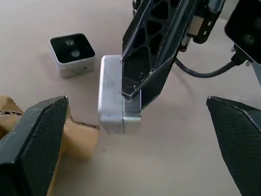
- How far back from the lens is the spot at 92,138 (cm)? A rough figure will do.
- The distance between the lens and the spot at 92,138 is 14 cm.
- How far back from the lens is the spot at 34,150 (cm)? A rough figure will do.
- The estimated depth of the spot at 34,150 from the camera is 6 cm.
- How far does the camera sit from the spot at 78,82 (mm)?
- The spot at 78,82 sits 211 mm from the camera.
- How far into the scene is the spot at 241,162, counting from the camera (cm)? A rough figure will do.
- The spot at 241,162 appears at a camera distance of 8 cm.
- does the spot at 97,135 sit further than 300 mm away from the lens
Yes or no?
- no
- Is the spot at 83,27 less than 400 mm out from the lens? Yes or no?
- yes
